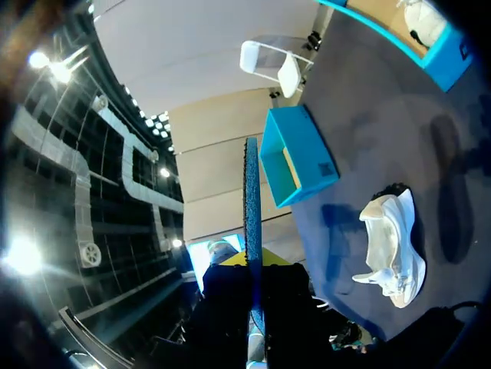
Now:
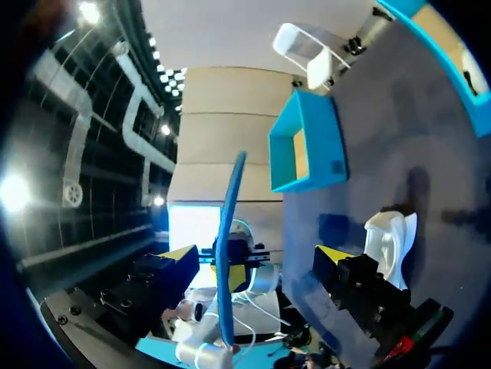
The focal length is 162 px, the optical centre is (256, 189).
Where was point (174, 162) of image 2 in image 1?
[181, 202]
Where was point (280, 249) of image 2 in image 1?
[304, 258]
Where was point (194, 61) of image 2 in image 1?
[172, 100]
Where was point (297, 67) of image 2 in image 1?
[268, 80]
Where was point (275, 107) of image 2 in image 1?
[260, 123]
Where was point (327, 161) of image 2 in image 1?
[315, 165]
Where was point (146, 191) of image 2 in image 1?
[162, 236]
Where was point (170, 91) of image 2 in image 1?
[159, 134]
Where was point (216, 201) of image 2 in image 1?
[231, 230]
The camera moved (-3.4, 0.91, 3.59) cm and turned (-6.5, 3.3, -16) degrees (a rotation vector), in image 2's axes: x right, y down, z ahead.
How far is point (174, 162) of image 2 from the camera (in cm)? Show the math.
Match in image 1: (181, 202)
Lens distortion: too large to triangulate
Depth ≈ 552.5 cm
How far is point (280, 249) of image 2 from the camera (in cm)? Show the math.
Match in image 1: (304, 258)
Lens distortion: too large to triangulate
Depth ≈ 216.1 cm
